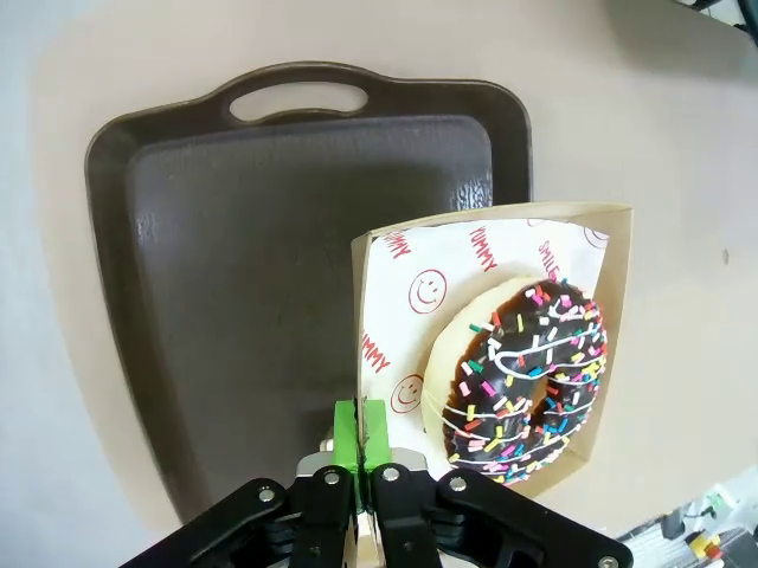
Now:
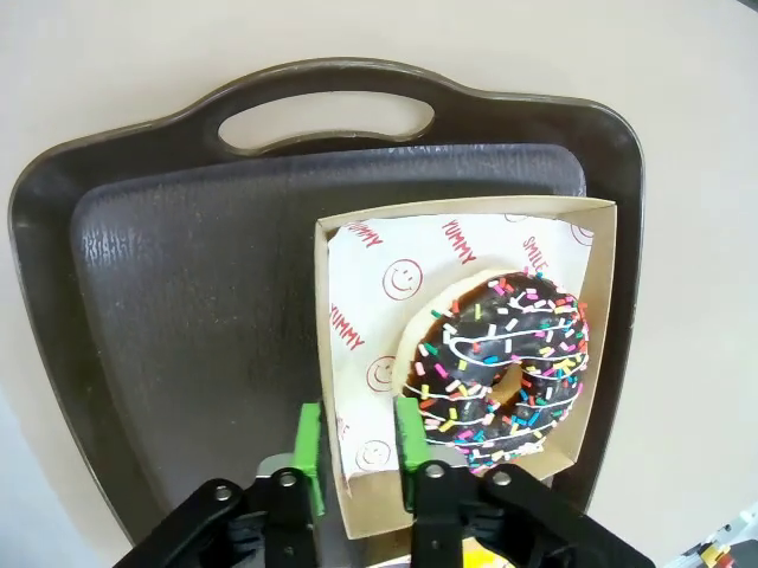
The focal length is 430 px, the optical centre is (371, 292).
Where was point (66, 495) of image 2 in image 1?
[94, 390]
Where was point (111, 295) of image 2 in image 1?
[151, 219]
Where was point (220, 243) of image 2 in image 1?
[229, 182]
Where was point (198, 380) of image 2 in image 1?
[208, 281]
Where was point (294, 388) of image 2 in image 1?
[275, 288]
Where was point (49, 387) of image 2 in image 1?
[94, 293]
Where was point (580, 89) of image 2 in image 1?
[486, 74]
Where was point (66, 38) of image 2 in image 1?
[126, 46]
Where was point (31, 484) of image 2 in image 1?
[64, 383]
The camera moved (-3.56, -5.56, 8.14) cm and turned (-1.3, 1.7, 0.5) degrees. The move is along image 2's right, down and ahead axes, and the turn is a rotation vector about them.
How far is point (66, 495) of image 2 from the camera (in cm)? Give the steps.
Match in image 1: (94, 390)
Lens distortion: too large to triangulate
Depth by eye ≈ 20.5 cm
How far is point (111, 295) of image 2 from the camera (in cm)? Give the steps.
Match in image 1: (151, 219)
Lens distortion: too large to triangulate
Depth by eye ≈ 17.6 cm
